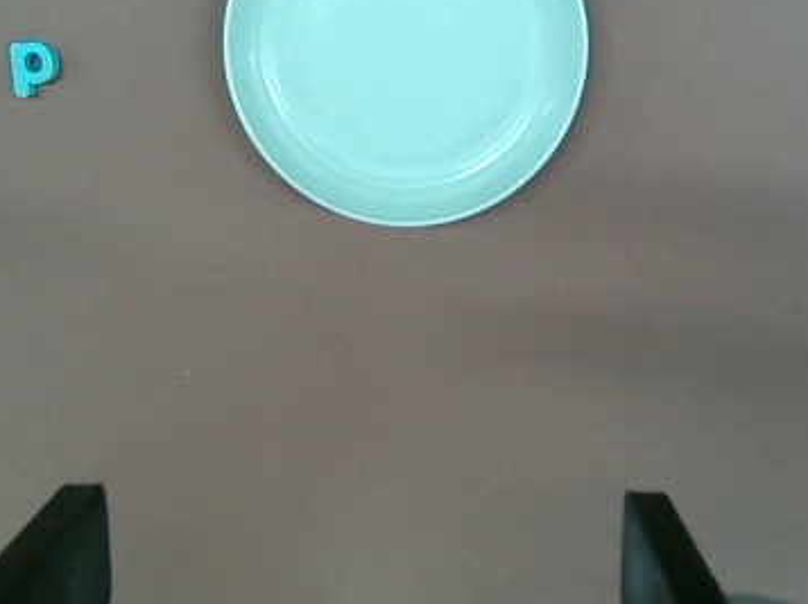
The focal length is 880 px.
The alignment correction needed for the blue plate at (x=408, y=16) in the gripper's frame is 1 millimetre right and 119 millimetres up.
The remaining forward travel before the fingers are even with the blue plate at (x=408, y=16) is 346 millimetres.
